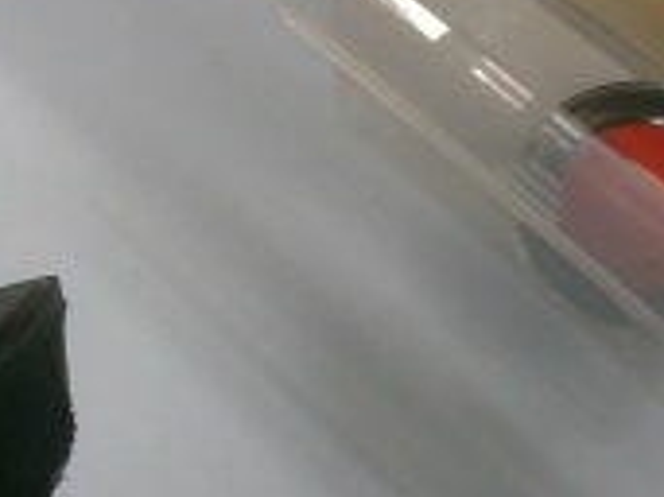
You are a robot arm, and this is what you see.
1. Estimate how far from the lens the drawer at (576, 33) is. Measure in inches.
9.8 inches
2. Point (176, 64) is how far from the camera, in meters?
0.247 meters
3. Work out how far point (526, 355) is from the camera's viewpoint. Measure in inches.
8.6 inches
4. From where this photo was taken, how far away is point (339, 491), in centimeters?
20.9 centimeters
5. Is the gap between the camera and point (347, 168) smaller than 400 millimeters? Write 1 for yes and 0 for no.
1
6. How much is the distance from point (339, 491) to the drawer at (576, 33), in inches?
5.8 inches
